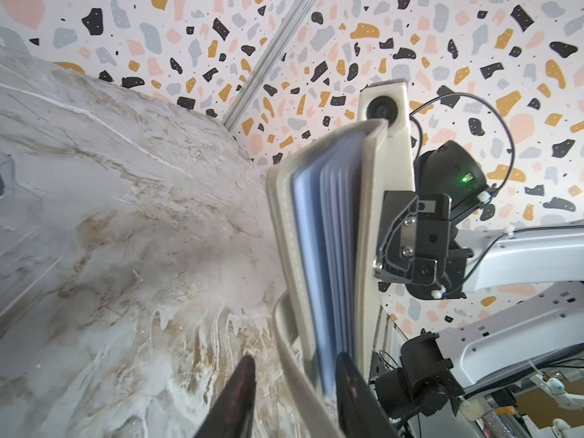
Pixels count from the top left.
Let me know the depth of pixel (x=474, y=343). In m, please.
0.349 m
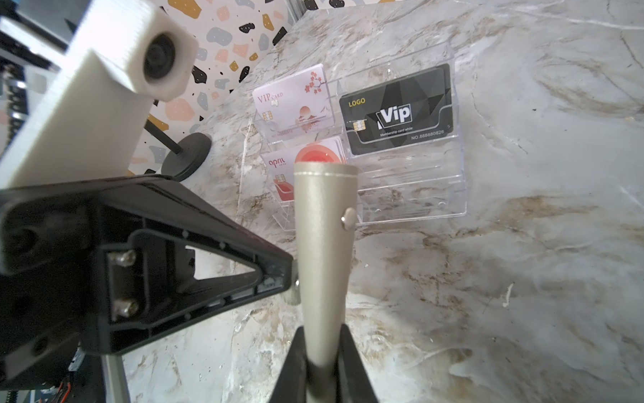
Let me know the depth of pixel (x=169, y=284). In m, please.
0.119 m
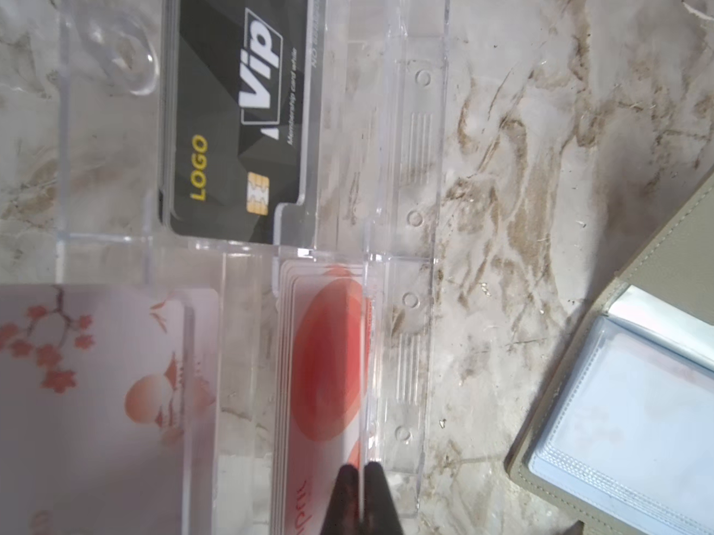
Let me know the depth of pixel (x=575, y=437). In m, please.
0.158 m
